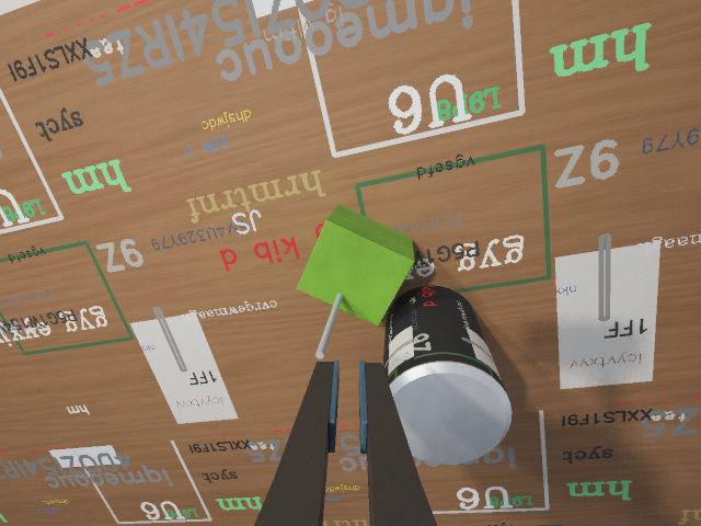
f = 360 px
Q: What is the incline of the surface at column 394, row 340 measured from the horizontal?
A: Approximately 90 deg.
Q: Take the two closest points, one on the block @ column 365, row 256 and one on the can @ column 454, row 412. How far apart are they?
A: Approximately 11 mm.
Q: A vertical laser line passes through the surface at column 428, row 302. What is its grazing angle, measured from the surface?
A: Approximately 0 deg.
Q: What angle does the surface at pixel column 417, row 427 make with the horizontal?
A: Approximately 0 deg.
